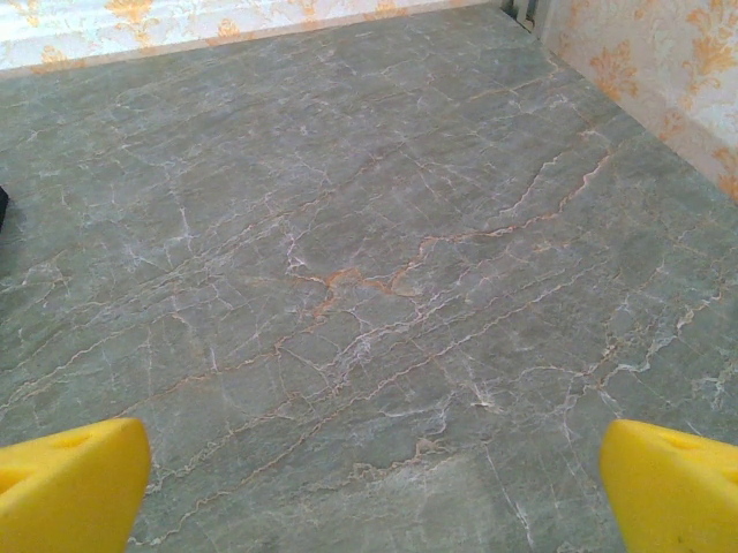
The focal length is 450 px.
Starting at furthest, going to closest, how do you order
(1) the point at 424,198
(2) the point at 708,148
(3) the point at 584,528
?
(2) the point at 708,148, (1) the point at 424,198, (3) the point at 584,528

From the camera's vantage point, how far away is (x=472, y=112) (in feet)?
0.936

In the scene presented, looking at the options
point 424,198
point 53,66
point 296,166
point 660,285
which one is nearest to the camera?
point 660,285

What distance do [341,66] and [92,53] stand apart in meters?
0.214

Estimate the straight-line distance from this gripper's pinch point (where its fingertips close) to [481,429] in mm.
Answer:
78

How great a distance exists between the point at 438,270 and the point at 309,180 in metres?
0.092

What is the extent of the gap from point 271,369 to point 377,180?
0.120m

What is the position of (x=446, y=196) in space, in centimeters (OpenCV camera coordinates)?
(3.8, -4.0, 23.6)

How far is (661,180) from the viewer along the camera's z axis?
240mm

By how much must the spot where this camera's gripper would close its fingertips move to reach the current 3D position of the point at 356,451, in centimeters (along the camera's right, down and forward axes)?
(-0.6, 2.6, 6.2)

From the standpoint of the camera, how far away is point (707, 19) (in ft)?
0.947

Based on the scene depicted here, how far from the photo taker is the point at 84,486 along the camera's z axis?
7.5 cm

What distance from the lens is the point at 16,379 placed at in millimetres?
175

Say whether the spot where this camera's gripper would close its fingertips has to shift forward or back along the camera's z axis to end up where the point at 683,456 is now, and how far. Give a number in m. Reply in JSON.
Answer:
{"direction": "back", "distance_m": 0.020}

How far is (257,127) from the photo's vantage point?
0.922 feet

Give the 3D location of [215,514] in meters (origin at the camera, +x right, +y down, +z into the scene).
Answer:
(-0.051, 0.078, 0.144)

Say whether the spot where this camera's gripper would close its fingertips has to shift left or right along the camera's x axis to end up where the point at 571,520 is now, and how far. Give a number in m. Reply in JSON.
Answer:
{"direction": "right", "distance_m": 0.062}

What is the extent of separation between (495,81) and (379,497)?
0.903 feet

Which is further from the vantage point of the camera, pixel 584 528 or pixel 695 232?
pixel 695 232

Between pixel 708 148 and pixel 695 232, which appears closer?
pixel 695 232

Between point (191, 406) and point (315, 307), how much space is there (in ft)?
0.201

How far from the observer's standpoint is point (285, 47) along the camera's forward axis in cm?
35.0

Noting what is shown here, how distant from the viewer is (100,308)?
0.196 metres

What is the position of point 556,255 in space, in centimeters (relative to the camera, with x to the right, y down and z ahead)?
(8.5, -0.8, 20.9)

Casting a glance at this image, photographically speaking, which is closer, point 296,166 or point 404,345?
point 404,345

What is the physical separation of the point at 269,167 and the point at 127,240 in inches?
3.28

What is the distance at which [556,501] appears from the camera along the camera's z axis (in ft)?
0.472
